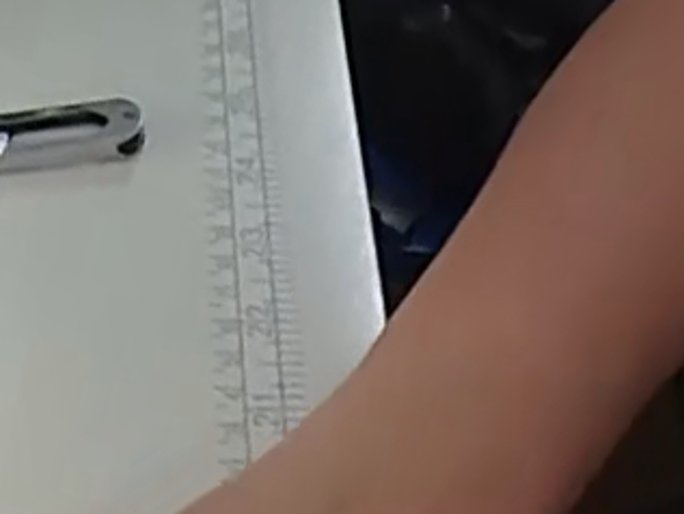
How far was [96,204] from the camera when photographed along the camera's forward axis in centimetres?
34.7

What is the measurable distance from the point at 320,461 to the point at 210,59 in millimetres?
168

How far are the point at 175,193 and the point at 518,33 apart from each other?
247 millimetres

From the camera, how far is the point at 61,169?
1.155ft

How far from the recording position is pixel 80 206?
0.347 m

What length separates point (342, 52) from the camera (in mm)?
395

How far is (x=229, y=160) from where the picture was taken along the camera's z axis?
36.3cm

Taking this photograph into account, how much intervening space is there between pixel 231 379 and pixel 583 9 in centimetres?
32.4

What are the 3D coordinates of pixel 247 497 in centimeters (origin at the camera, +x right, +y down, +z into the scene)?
(-1.9, 4.8, 25.6)

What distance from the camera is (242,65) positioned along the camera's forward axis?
388 millimetres

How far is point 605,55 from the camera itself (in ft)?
1.168

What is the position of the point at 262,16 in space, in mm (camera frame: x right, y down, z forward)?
(-25, -75, 401)

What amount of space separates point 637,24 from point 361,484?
174 millimetres

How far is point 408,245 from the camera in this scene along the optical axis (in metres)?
0.555

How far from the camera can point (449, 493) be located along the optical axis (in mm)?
247

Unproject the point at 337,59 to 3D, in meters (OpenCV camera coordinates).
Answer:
(-0.001, -0.060, 0.393)
